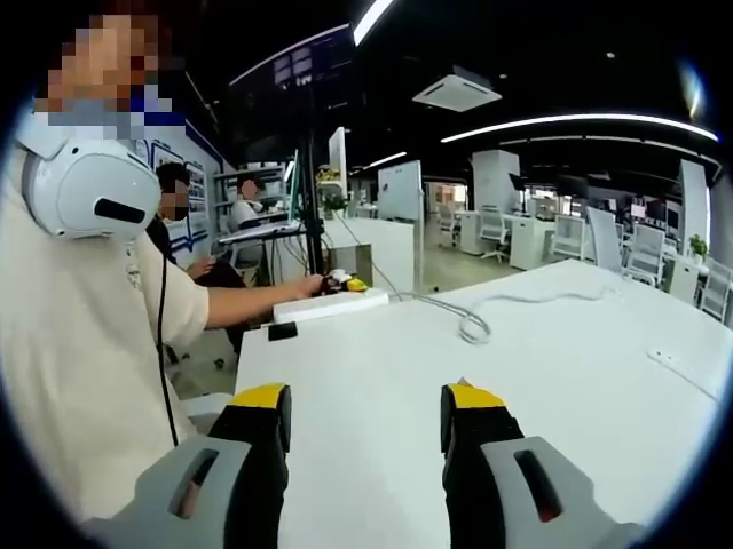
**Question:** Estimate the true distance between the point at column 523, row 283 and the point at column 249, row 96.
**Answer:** 44.3 in

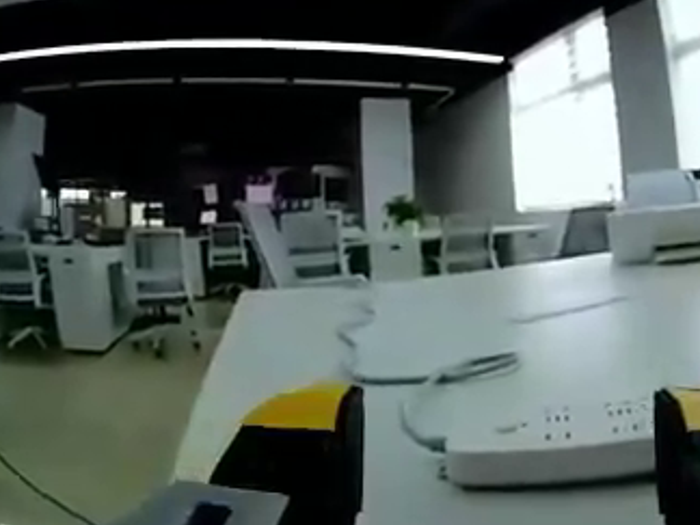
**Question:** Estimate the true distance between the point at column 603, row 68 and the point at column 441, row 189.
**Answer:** 124.5 in

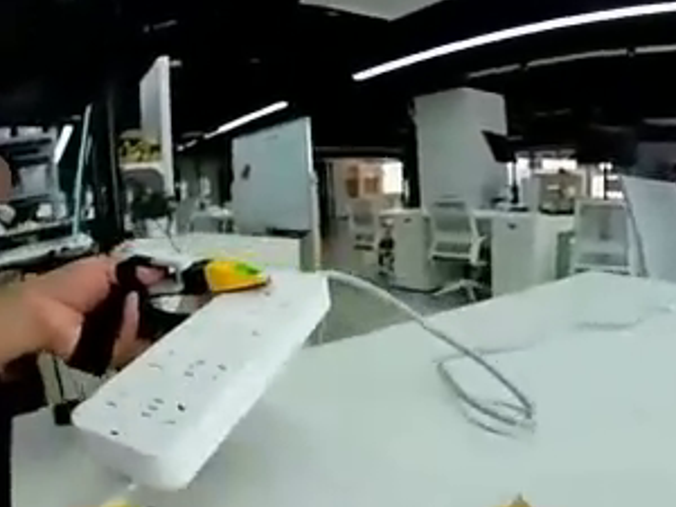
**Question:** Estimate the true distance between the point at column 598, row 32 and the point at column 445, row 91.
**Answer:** 85.4 in

